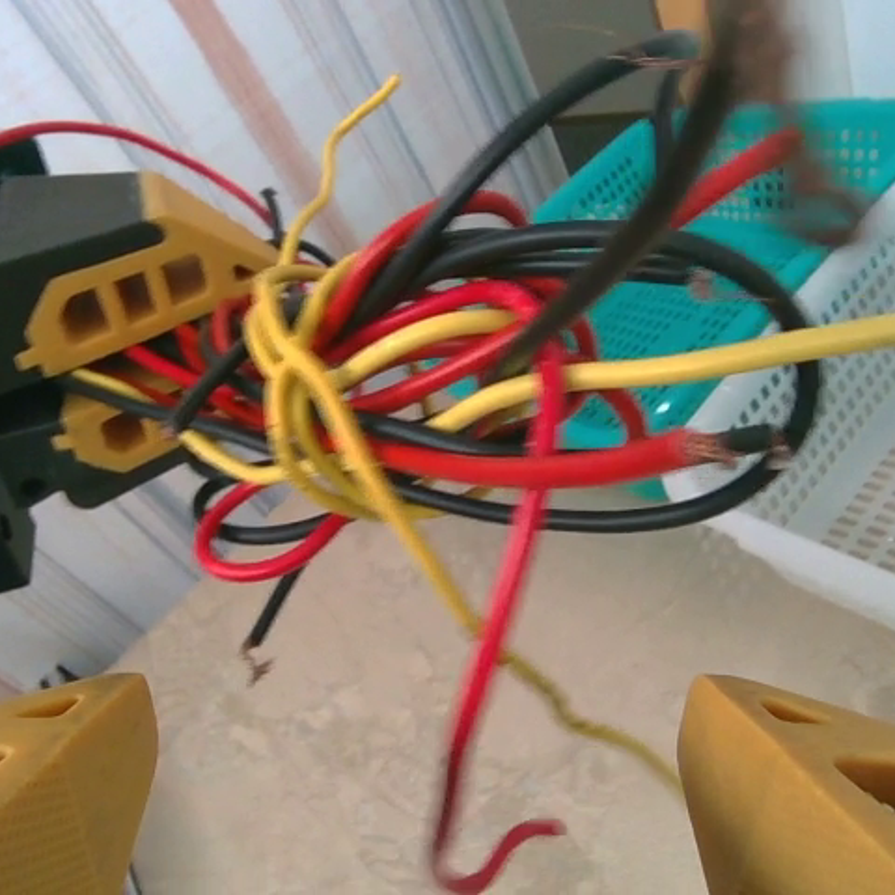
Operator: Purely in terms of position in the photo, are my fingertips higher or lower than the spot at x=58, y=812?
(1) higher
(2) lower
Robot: (1) higher
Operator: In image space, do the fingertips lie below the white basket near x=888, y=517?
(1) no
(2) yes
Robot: (2) yes
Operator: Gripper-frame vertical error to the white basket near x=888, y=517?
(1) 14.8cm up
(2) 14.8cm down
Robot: (2) 14.8cm down
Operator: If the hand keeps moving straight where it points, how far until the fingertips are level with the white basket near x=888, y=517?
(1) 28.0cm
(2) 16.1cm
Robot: (1) 28.0cm
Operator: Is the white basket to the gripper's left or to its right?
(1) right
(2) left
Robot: (1) right
